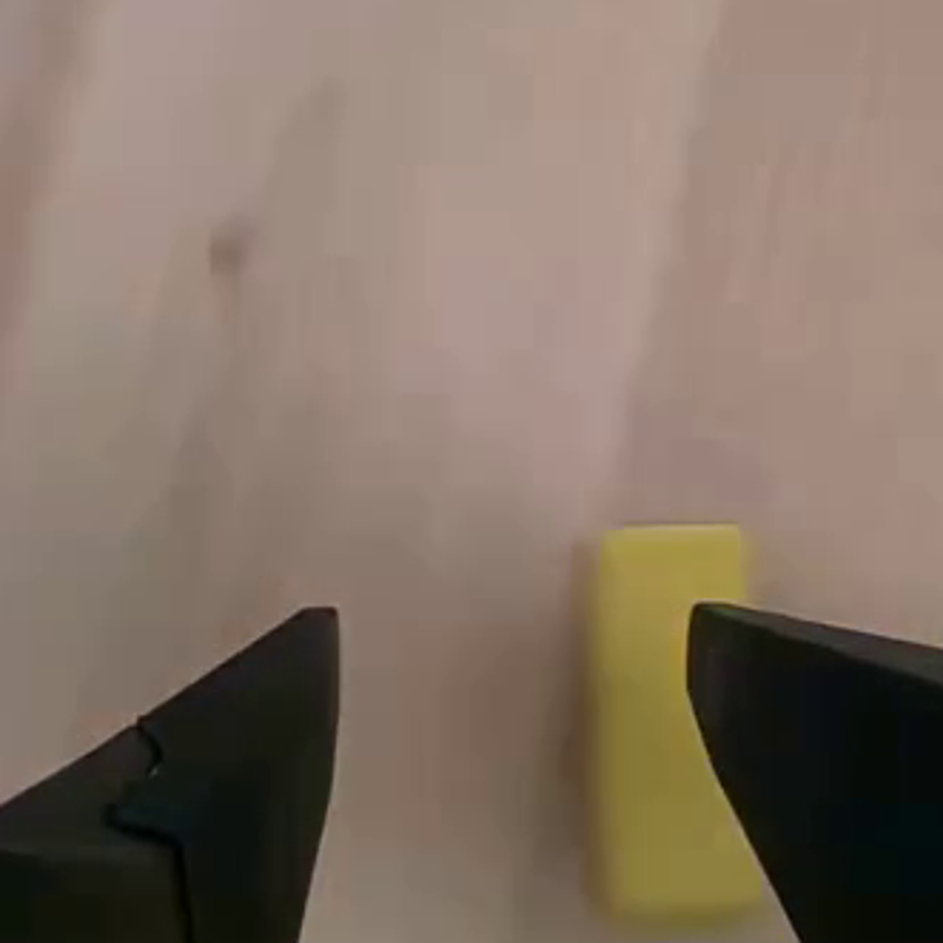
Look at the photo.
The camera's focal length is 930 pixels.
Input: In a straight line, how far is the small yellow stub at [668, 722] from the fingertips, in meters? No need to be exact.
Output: 0.03
